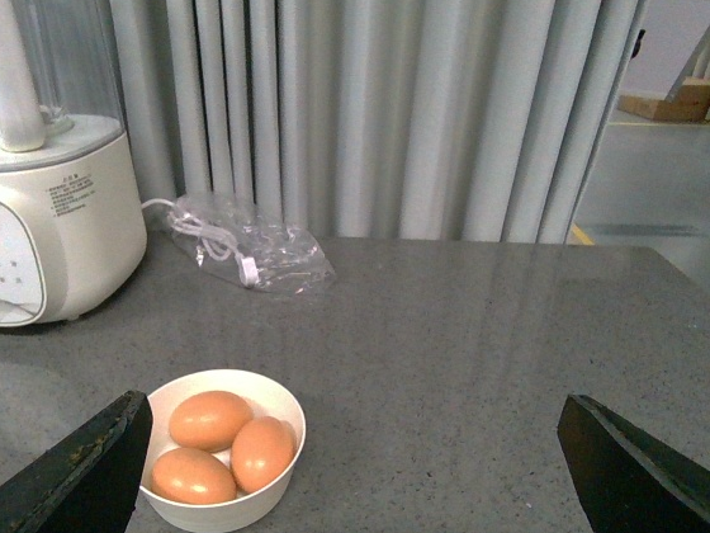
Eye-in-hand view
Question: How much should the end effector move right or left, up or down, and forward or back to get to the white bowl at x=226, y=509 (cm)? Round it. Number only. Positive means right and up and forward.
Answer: [-5, -18, +11]

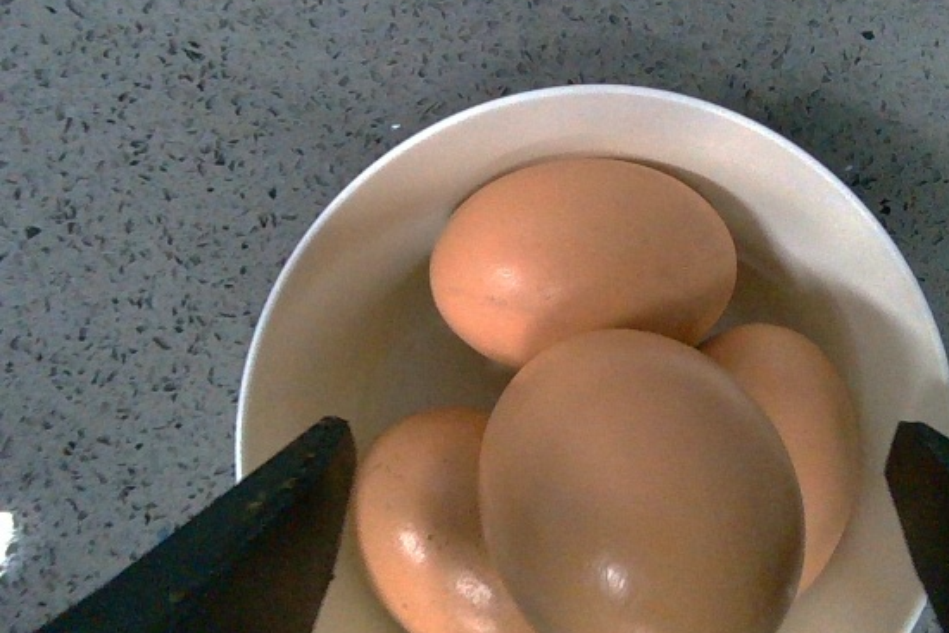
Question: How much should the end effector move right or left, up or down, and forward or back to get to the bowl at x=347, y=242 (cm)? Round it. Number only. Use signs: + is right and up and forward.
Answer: [-4, +2, +3]

